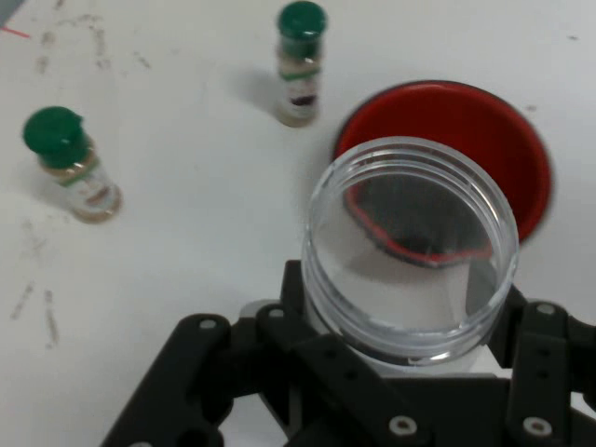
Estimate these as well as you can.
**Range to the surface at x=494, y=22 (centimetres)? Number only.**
53.7

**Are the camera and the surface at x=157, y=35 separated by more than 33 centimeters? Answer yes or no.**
Yes

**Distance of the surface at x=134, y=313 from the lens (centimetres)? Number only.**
40.8

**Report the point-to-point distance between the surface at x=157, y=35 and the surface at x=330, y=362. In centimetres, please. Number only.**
48.4

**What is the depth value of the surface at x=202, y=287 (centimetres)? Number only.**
41.7

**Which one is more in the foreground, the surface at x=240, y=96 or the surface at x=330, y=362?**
surface at x=330, y=362

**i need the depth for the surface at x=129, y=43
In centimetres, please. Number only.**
52.7

